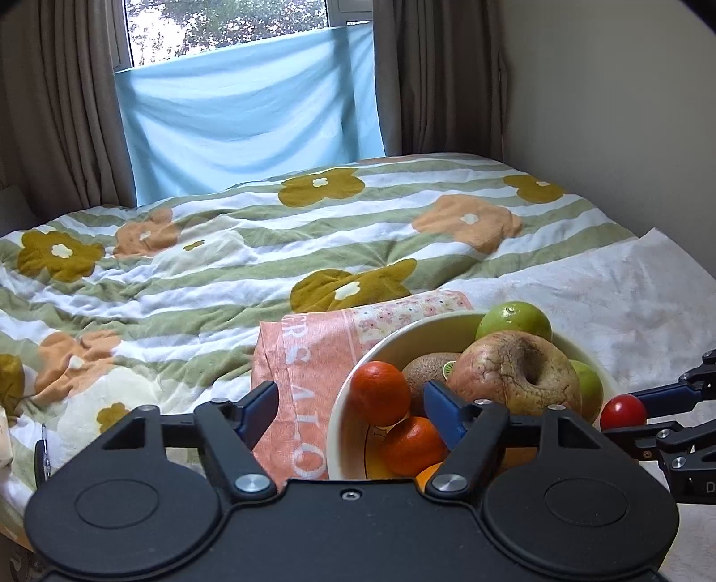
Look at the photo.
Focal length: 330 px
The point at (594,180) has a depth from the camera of 34.4 inches.
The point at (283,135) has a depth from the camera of 49.6 inches.
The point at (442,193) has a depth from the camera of 35.5 inches.
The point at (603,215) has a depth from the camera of 27.8 inches.
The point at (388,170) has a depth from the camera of 39.5 inches.
